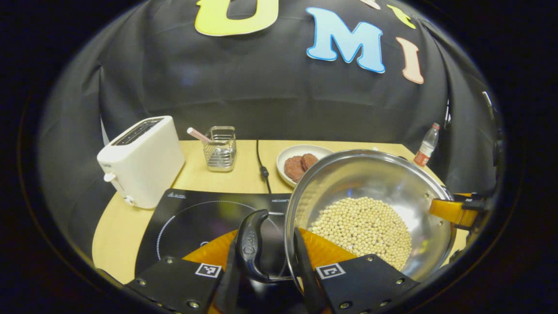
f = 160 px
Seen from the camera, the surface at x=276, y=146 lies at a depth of 574 mm.
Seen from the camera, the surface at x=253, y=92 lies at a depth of 510 mm.
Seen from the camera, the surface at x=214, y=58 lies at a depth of 400 mm.
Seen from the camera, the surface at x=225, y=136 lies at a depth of 457 mm.
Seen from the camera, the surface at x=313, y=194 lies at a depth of 199 mm.
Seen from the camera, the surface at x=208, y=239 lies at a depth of 194 mm.
